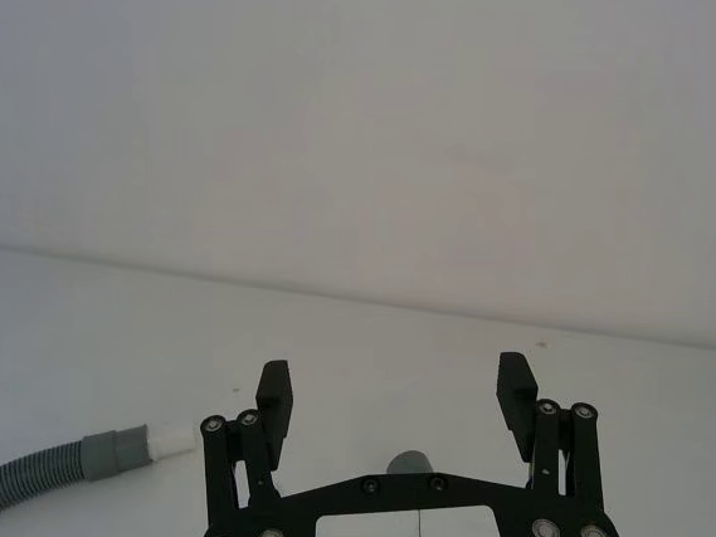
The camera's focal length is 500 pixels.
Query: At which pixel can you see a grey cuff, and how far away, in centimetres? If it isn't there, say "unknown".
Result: [413, 460], 29.4 cm
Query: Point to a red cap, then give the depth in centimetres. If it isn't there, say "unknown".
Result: unknown
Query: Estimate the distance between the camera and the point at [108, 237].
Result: 57.3 cm.
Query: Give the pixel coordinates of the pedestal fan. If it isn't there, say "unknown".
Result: unknown
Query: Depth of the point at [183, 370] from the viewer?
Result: 39.6 cm.
